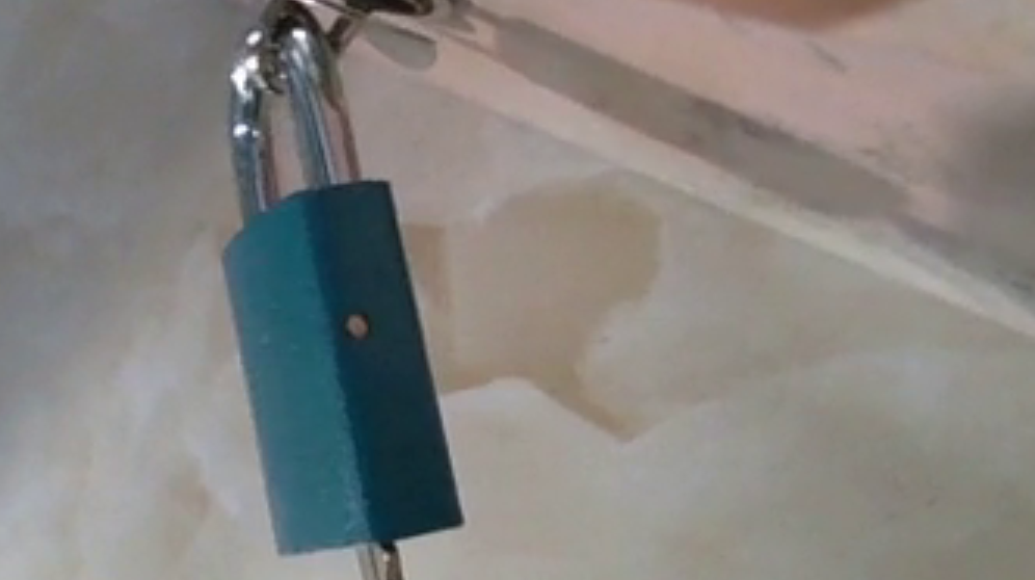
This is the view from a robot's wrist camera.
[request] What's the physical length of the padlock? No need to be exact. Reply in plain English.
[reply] Based on the photo, the length of the padlock is estimated at 4 cm.
